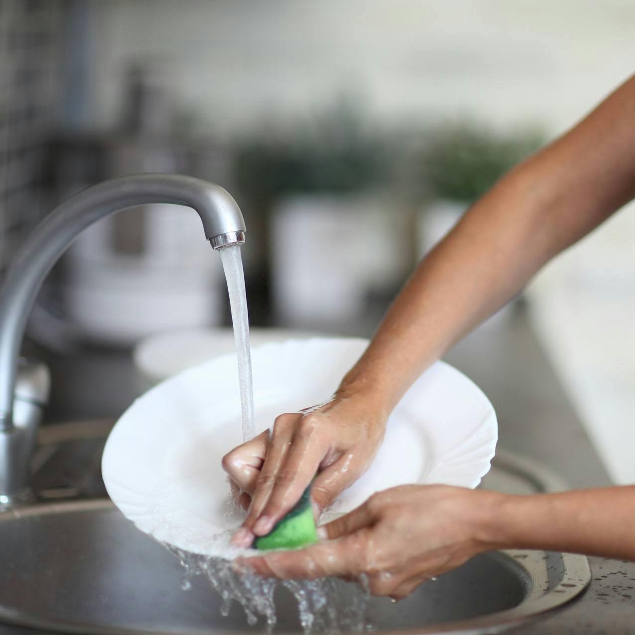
> Find the depth of the white ceramic plate at <282, 381>. Measure in m. Return JSON.
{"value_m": 1.062}
> What distance is the green sponge from the camera at in m? Return JSON.
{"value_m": 0.841}
> What's the depth to the curved chrome faucet in m? Return JSON.
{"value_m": 1.011}
> Does the camera see the spot at pixel <369, 517> from a shorter distance than the spot at pixel <167, 254>? Return JSON.
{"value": true}
> what is distance of the spot at pixel <92, 269> to the camera
Measure in m. Return JSON.
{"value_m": 1.548}
> Say the depth of the spot at pixel <593, 210>. Measure in m. Return JSON.
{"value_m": 1.080}
